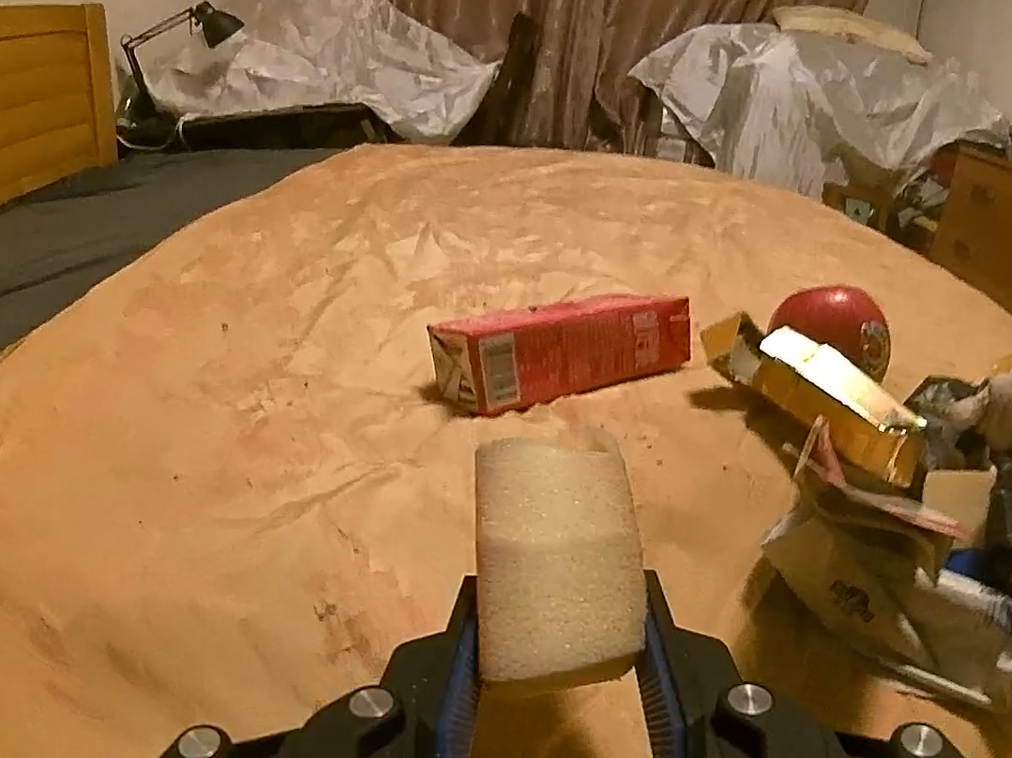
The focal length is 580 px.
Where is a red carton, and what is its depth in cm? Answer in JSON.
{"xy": [566, 353], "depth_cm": 27.7}
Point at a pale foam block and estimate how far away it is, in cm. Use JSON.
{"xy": [556, 564], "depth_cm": 10.6}
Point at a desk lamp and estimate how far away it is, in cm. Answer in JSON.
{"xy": [219, 24], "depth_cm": 107.4}
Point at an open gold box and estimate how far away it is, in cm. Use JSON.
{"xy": [828, 391], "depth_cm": 24.1}
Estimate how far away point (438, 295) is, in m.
0.387
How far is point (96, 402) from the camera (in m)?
0.240
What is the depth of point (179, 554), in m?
0.173
